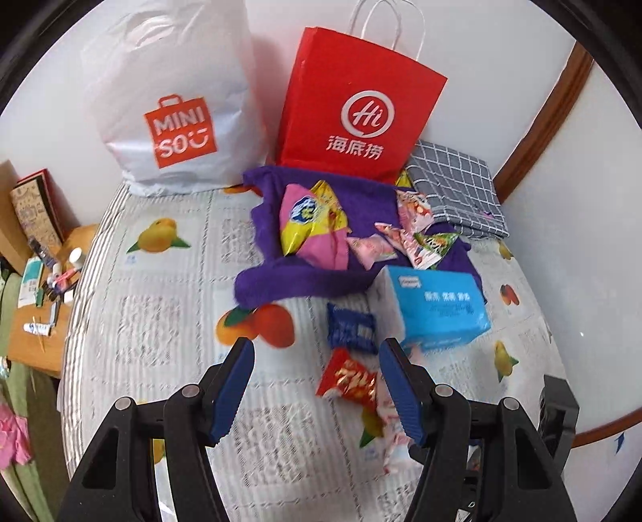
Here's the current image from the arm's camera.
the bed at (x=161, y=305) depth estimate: 22.7 cm.
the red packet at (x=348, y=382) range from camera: 21.4 cm.
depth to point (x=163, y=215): 29.4 cm.
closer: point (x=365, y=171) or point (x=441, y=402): Point (x=441, y=402).
